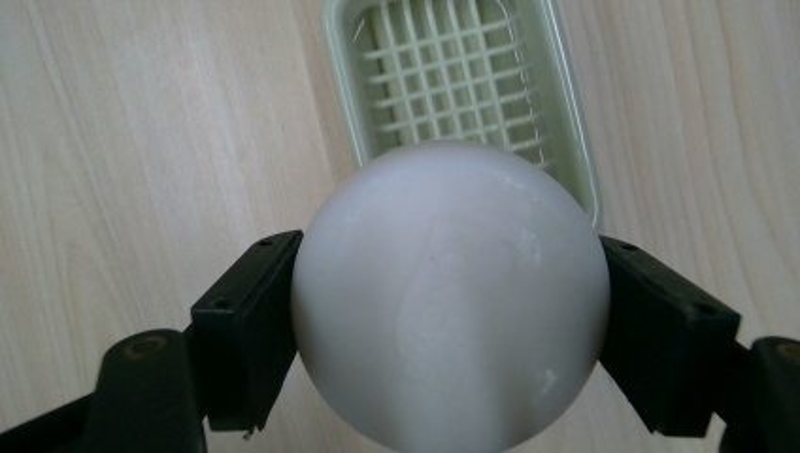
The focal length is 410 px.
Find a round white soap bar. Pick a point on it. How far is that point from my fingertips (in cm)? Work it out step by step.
Where the fingertips would meet: at (431, 257), depth ≈ 11.2 cm
Round white soap bar: at (451, 282), depth ≈ 7.1 cm
Ahead = object depth - fingertip depth = 7.1 - 11.2 = -4.1 cm
Right of the fingertips ≈ 0.0 cm
Down from the fingertips ≈ 0.1 cm
Total distance = sqrt(ahead^2 + right^2 + down^2) = sqrt((-4.1)^2 + 0.0^2 + 0.1^2) = 4.1 cm
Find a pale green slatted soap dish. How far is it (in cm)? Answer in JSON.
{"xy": [453, 70], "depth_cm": 16.4}
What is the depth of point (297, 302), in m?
0.08
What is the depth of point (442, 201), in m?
0.07
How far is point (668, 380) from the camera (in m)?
0.07
